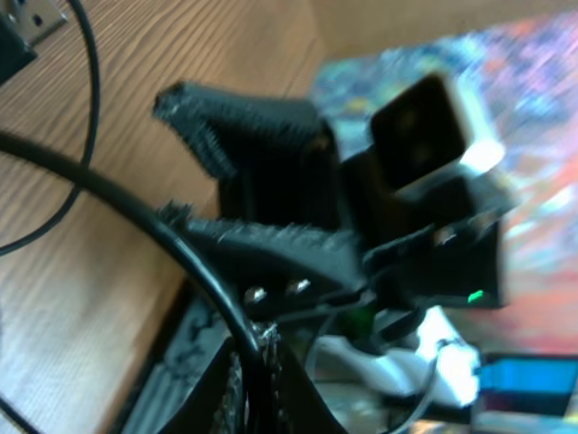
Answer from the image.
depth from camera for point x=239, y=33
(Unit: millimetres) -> About 505 millimetres.
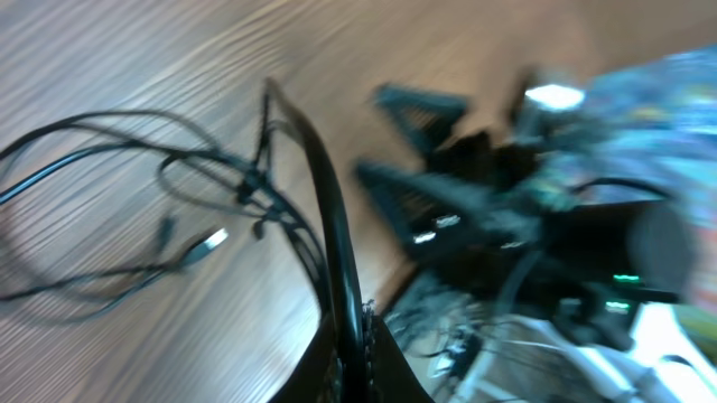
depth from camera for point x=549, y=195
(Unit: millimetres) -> About 281 millimetres.
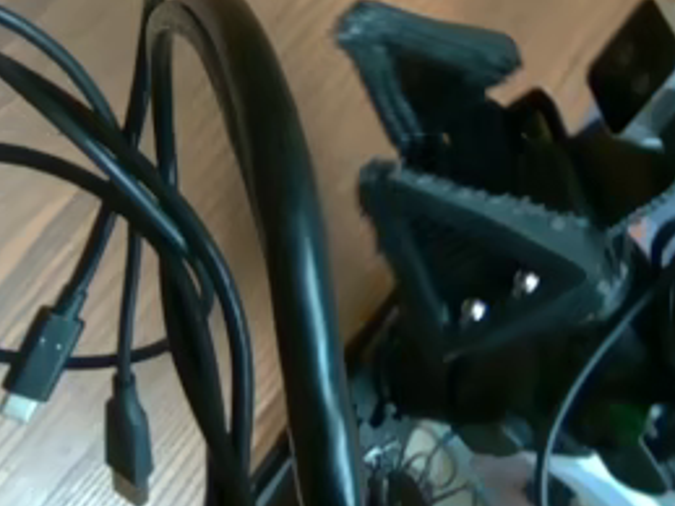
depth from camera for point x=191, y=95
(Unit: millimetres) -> About 485 millimetres.
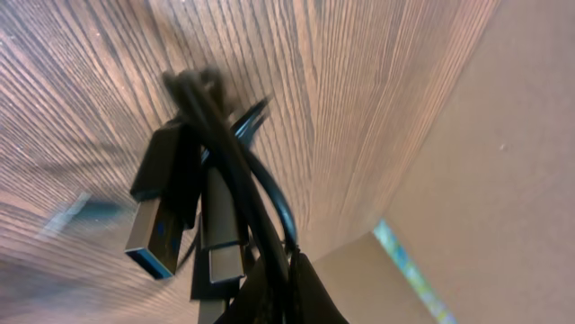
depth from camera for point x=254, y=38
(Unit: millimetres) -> About 232 millimetres.
